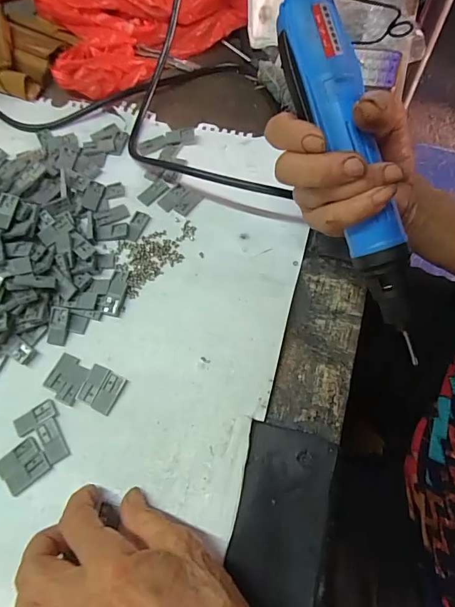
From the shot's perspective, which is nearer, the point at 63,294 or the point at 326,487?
the point at 326,487

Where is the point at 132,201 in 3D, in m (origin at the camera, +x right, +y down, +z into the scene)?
(-0.086, -0.093, 0.366)

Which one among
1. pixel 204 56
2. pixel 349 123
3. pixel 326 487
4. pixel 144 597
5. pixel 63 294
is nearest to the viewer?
pixel 144 597

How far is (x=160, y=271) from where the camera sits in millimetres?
333

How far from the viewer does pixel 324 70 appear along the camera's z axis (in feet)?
0.73

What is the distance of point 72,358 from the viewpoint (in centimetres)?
30.6

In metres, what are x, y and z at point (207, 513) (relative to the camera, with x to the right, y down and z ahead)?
(-0.012, 0.128, 0.253)

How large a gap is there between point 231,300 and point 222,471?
120 mm

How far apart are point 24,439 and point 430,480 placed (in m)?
0.29

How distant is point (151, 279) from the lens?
33.0 centimetres

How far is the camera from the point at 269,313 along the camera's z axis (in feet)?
0.99

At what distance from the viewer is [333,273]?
1.065ft

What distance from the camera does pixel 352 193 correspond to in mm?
219

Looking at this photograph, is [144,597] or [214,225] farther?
[214,225]

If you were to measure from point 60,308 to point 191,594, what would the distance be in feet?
0.69

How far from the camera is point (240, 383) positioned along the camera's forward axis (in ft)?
0.94

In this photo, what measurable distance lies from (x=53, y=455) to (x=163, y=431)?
74mm

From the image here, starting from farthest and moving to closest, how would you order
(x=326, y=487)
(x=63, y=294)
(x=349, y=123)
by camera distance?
(x=63, y=294), (x=326, y=487), (x=349, y=123)

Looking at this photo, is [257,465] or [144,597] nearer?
[144,597]

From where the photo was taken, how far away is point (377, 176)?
214mm

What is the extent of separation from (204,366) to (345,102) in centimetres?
19.0

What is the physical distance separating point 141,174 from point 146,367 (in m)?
0.19

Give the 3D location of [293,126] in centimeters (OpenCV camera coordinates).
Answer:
(3.7, -9.8, 22.2)
